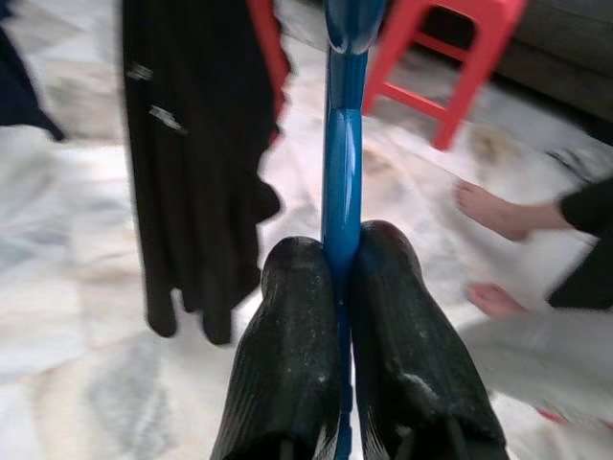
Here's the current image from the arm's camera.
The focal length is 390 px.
Verify: the blue bar located at (342, 163) has smaller depth from the camera than the point at (178, 404). Yes
the depth at the point at (474, 18)? Roughly is fine. Say it as you would aloud. Thirty-seven inches
What distance separates the point at (51, 238) from the camera? Roughly is fine. Say it as you would aloud. Thirty-six inches
Tell me how far it is between the point at (178, 404) and the blue bar located at (342, 163). Roughly is fine. Say it as you would aloud. Thirty-three inches
Where along the depth axis is the point at (364, 252), counting from the camera? Roughly is fine. Say it as you would aloud. Three inches
Give the depth of the point at (192, 434) relative to the camera. Roughly is fine. Say it as you would aloud. Thirty inches
Which one is deeper in the image, the point at (417, 319) or the point at (47, 390)? The point at (47, 390)
Kindly provide the distance between the point at (417, 319) and the point at (47, 390). Roughly is fine. Say it as you would aloud. Thirty-seven inches
